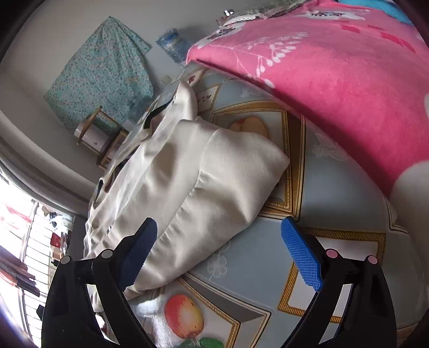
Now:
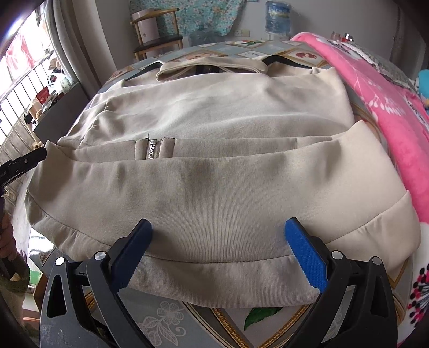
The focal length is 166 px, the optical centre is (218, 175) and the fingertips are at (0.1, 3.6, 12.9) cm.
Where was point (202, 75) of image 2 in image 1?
[120, 172]
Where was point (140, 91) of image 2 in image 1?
[102, 207]
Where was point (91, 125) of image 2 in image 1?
[91, 244]
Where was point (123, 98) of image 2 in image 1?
[97, 217]
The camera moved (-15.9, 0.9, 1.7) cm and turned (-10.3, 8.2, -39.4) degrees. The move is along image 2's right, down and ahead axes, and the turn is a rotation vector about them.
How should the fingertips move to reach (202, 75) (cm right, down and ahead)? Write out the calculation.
Same point in image 1: (120, 172)
Lens distortion: too large to triangulate
Depth ≈ 22.6 cm
Right of the camera ≈ -2.6 cm
Down from the camera ≈ -15.8 cm
From the fingertips = (right, down, depth) - fingertips = (-2.6, -15.8, 22.6) - (0.1, 3.6, 12.9) = (-2.7, -19.4, 9.7) cm
Would closing now pinch that exact spot? no
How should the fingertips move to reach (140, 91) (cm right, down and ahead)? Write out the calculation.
Same point in image 1: (102, 207)
Lens distortion: too large to triangulate
Depth ≈ 23.1 cm
Right of the camera ≈ -13.2 cm
Down from the camera ≈ -14.1 cm
From the fingertips = (right, down, depth) - fingertips = (-13.2, -14.1, 23.1) - (0.1, 3.6, 12.9) = (-13.3, -17.7, 10.2) cm
Would closing now pinch that exact spot? no
